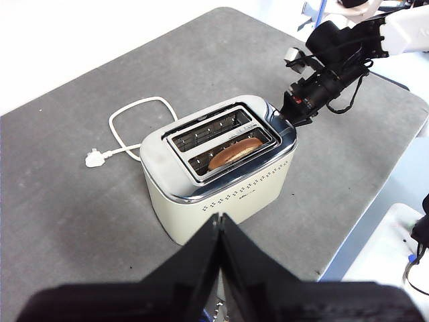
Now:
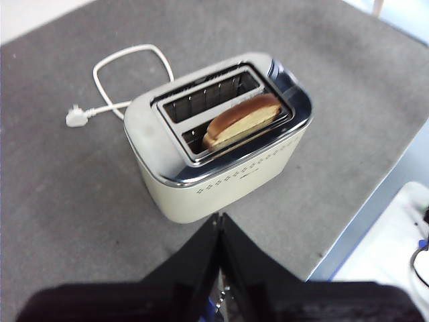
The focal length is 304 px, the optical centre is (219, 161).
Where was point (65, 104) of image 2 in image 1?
[84, 149]
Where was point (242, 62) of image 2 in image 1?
[236, 102]
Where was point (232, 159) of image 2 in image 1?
[230, 178]
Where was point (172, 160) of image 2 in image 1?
[180, 181]
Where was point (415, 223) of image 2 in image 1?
[404, 240]
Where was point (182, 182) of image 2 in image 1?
[189, 199]
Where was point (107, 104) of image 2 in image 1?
[121, 147]
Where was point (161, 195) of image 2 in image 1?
[171, 216]
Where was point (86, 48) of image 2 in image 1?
[102, 102]
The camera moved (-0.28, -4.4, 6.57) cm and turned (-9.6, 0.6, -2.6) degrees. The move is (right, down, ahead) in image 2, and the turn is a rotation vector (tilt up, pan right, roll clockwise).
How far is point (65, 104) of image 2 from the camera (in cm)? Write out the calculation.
Match in image 1: (84, 149)
Lens distortion: small
Without the rotation = (84, 149) rotated by (9.6, -0.6, 2.6) degrees = (79, 91)
Shift in x = 79 - 65 = 14 px
Pixels from centre = 79 - 219 = -140 px
Depth = (focal length * move right - pixels from centre * move ahead) / shift = (304 * (-0.28) - (-140) * 6.57) / 14 = (-85.12 - (-919.8)) / 14 = 834.68 / 14 = 59.6 cm
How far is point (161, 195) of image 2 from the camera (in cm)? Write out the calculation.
Match in image 1: (171, 216)
Lens distortion: small
Without the rotation = (171, 216) rotated by (9.6, -0.6, 2.6) degrees = (167, 162)
Shift in y = 162 - 195 = -33 px
Pixels from centre = 162 - 161 = 1 px
Depth = (focal length * move down - pixels from centre * move ahead) / shift = (304 * (-4.4) - 1 * 6.57) / (-33) = (-1337.6 - 6.57) / (-33) = -1344.17 / (-33) = 40.7 cm
